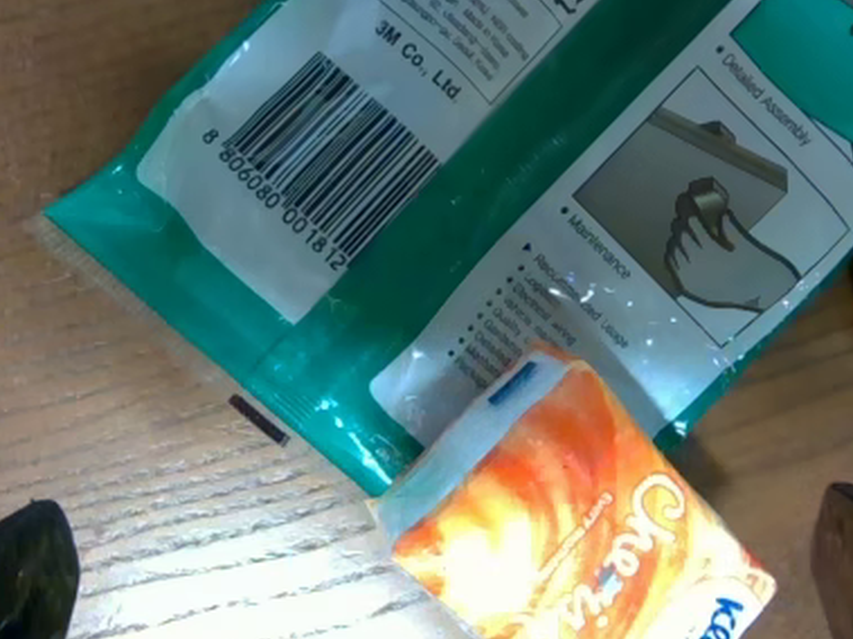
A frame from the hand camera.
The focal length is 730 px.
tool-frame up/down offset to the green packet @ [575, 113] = up: 1.7 inches
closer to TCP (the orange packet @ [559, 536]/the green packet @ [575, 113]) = orange packet
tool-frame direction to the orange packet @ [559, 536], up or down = down
